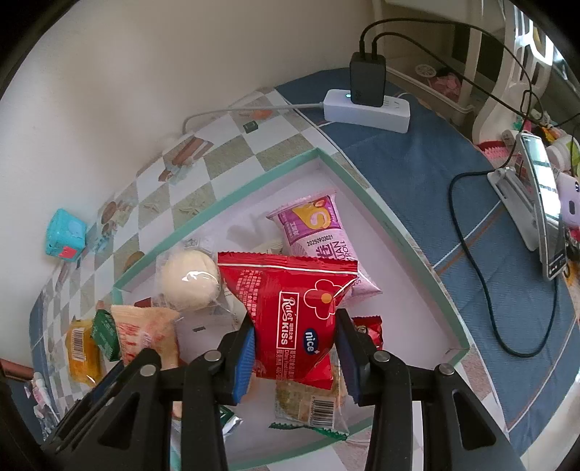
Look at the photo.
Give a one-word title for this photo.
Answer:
Snacks
Is the red Ruter Kiss pack at (290, 308) farther from the camera than the purple roll pack at (319, 232), or is it the other way around? Answer in a sentence.
Answer:
Of the red Ruter Kiss pack at (290, 308) and the purple roll pack at (319, 232), the one with the larger depth is the purple roll pack.
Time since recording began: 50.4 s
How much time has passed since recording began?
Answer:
50.4 seconds have passed since recording began.
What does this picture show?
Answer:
A black gripper holds a red snack packet over a pale tray of packaged food on a table with a checked cloth.
